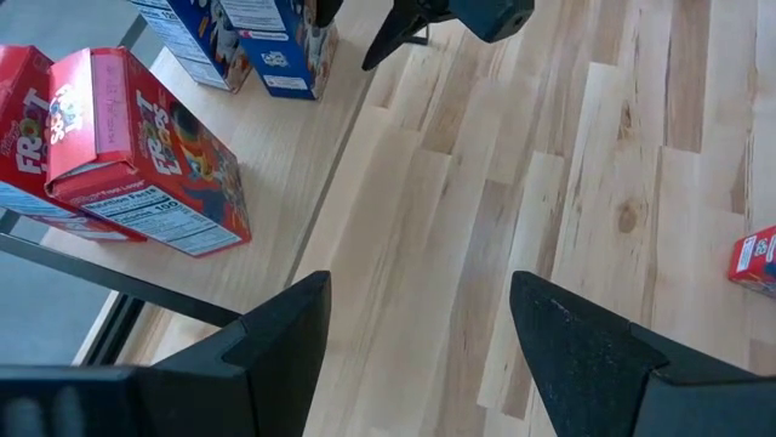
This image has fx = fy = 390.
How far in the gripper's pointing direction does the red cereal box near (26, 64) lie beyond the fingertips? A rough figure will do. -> 5 inches
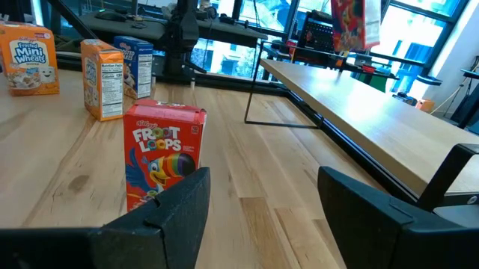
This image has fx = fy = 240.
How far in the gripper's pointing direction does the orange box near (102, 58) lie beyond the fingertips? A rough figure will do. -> 12 inches
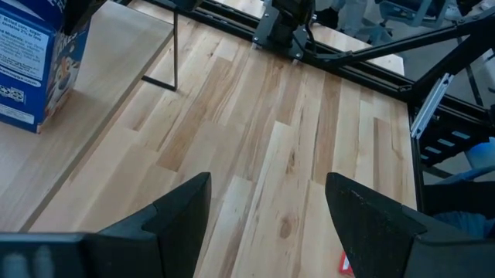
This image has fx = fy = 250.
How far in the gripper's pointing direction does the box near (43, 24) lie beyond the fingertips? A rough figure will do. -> 3 inches
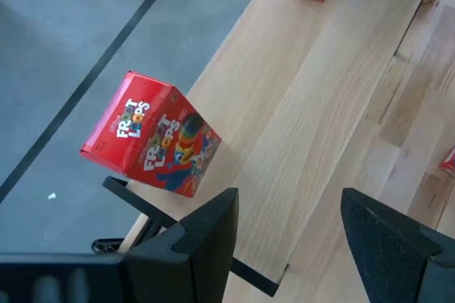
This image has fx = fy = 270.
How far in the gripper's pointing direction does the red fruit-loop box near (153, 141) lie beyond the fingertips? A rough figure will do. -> 4 inches
